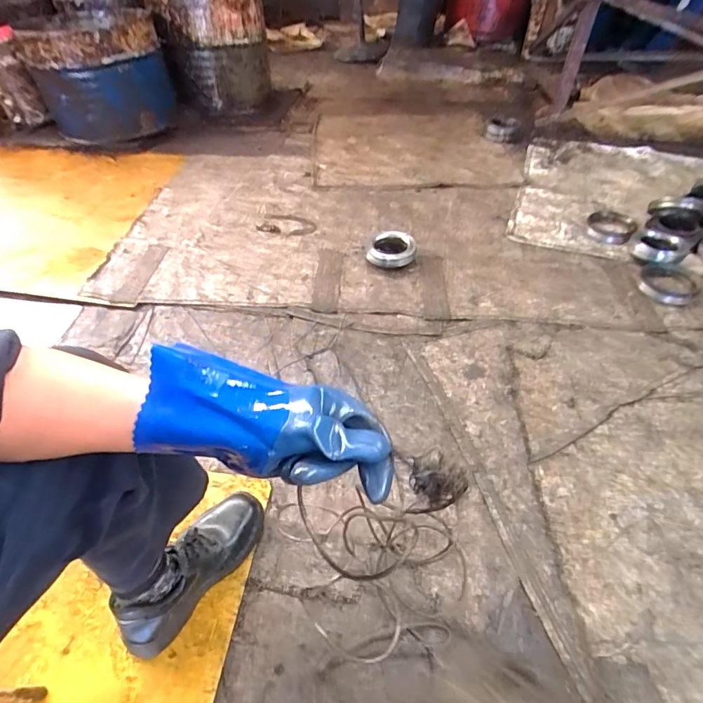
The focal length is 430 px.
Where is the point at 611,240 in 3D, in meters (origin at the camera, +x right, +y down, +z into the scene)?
(0.820, -0.349, 1.355)

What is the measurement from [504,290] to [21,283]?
1372 millimetres

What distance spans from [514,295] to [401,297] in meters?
0.313

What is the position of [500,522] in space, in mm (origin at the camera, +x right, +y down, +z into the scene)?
(268, 307, 772)

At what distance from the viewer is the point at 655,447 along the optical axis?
87.3 cm

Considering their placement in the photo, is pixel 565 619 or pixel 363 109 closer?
pixel 565 619

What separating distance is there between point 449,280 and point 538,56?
1838 millimetres

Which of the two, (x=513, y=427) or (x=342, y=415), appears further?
(x=513, y=427)

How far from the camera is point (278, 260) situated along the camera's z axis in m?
1.299

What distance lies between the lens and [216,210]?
5.019ft

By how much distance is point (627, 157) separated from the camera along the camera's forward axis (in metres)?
1.786

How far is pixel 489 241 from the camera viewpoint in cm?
135.0

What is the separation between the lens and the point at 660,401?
0.948 metres

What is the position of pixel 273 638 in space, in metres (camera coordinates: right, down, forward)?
(-0.119, 0.443, 0.662)

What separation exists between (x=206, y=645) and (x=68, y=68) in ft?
7.125

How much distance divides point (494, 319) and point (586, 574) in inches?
24.06

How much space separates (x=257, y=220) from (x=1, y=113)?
5.619ft

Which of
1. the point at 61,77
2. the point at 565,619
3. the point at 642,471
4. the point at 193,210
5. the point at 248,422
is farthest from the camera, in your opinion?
the point at 61,77

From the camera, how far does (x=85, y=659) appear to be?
25.01 inches

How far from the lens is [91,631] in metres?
0.657

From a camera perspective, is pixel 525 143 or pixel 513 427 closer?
pixel 513 427

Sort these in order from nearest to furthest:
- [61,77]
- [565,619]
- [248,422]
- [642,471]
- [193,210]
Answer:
[248,422]
[565,619]
[642,471]
[193,210]
[61,77]

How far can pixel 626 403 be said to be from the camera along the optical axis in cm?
94.8
